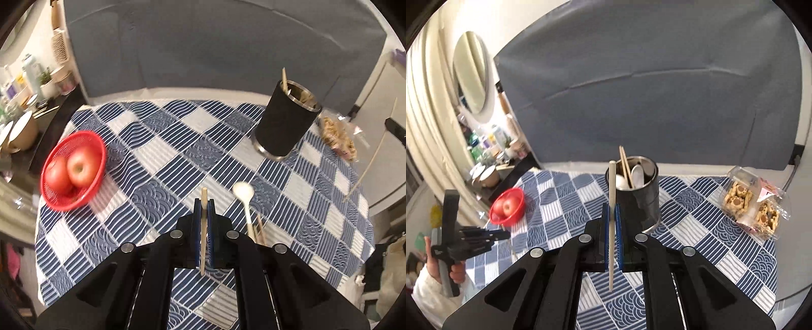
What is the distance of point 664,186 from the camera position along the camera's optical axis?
1.496ft

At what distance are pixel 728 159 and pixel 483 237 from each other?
68.6 cm

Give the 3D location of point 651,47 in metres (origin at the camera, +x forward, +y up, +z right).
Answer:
(0.296, 0.307, 0.109)

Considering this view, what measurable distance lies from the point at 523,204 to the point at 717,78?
0.72 m

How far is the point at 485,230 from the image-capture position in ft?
0.75

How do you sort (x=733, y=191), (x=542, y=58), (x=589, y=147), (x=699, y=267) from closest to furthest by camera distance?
(x=699, y=267) → (x=733, y=191) → (x=542, y=58) → (x=589, y=147)

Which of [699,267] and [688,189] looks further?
[688,189]

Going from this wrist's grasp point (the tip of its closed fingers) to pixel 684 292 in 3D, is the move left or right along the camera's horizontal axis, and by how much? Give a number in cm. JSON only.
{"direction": "right", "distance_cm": 3.3}

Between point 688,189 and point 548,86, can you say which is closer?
point 688,189

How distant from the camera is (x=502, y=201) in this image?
47.4 centimetres

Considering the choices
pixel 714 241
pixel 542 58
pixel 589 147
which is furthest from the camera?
pixel 589 147

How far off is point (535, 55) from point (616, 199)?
21.42 inches

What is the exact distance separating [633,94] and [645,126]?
107 millimetres

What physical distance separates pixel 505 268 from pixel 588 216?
32.6 cm

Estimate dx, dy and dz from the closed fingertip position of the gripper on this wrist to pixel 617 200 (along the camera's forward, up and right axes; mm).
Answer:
(169, -24, 16)

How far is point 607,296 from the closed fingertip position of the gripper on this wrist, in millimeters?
263

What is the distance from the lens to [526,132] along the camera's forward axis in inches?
26.79

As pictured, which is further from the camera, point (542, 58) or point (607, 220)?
point (542, 58)

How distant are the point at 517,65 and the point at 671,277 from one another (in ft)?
2.35

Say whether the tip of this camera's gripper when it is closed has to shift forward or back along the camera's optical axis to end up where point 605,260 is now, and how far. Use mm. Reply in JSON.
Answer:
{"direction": "back", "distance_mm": 60}

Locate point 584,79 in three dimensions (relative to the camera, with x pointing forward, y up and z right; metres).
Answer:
(0.419, 0.274, -0.075)

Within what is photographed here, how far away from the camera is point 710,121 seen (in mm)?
365

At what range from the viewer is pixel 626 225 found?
0.10 metres

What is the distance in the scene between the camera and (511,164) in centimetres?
71.4

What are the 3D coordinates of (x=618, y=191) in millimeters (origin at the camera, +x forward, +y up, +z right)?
(280, -42, 17)

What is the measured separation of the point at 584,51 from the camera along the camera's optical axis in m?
0.36

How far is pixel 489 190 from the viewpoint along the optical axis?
1.905 ft
